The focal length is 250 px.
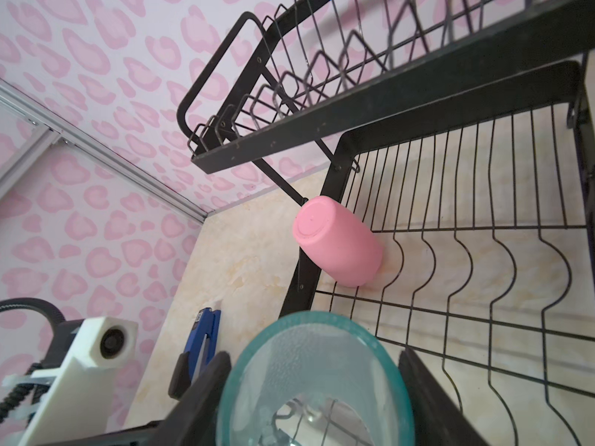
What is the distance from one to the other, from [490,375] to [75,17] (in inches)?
28.28

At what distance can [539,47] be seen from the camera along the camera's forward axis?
74 mm

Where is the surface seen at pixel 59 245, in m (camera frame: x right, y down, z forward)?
(-0.542, 0.048, 0.603)

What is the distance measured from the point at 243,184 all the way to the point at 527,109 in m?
0.589

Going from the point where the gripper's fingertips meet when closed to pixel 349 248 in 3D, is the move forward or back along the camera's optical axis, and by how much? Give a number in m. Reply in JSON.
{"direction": "forward", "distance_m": 0.178}

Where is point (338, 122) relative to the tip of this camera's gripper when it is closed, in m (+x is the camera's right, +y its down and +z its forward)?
(0.017, -0.100, 0.035)

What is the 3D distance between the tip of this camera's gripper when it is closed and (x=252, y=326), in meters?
0.380

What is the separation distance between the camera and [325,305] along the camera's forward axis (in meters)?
0.343

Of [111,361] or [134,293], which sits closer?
[111,361]

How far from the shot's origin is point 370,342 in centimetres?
8.6

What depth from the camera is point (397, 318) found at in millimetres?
275

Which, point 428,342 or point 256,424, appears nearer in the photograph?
point 256,424

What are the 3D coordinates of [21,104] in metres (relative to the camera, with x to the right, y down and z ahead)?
(-0.592, -0.240, 0.573)

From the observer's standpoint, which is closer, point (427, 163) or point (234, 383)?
point (234, 383)

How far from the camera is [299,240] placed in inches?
10.74

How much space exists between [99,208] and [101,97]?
0.861ft

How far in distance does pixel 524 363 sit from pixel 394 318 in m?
0.114

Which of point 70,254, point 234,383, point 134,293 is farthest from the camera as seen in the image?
point 134,293

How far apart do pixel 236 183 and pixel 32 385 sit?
555 mm

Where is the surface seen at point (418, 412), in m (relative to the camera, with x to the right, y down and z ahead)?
(0.036, 0.053, 0.072)

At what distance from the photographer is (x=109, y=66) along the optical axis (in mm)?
487

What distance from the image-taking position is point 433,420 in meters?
0.063

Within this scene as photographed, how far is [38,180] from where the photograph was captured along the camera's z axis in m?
0.595

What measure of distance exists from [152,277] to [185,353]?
368 mm

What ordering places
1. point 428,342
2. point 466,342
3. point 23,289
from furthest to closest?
point 23,289 → point 428,342 → point 466,342

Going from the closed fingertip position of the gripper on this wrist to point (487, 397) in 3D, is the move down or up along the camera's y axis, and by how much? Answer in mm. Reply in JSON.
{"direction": "down", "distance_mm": 87}

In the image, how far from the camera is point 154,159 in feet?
2.239
